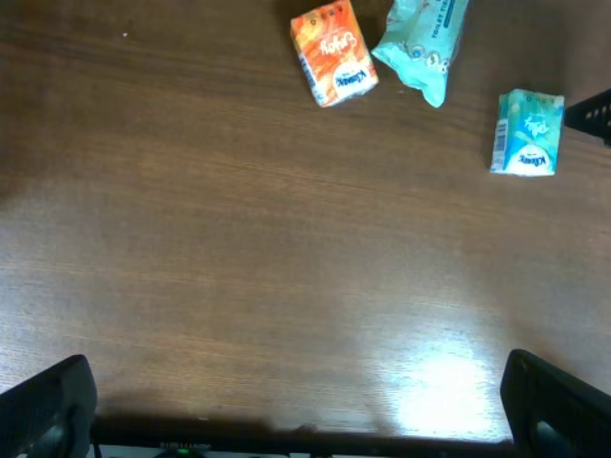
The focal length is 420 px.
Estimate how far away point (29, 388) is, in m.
0.076
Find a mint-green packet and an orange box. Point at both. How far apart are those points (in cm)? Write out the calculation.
Mint-green packet: pixel (531, 110), depth ≈ 37.3 cm
Orange box: pixel (327, 37), depth ≈ 34.1 cm
Difference in the image plane ≈ 19.4 cm
Depth difference = 37.3 - 34.1 = 3.2 cm
Total distance = sqrt(difference in the image plane^2 + depth difference^2) = sqrt(19.4^2 + 3.2^2) = 19.7 cm
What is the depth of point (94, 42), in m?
0.341
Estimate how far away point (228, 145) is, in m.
0.367
